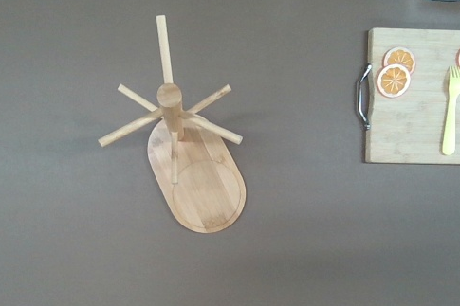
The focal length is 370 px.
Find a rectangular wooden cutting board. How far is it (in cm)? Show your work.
Position in the image: (406, 132)
Endpoints: (434, 163), (437, 31)
Apparent size = sqrt((437 - 434)^2 + (163 - 31)^2) = 132 px
Physical size ≈ 23.7 cm
Distance = focal length * physical size / apparent size = 370 * 23.7 / 132 = 66.4 cm
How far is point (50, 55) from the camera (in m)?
0.632
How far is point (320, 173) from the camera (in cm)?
66.6
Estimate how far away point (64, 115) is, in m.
0.638
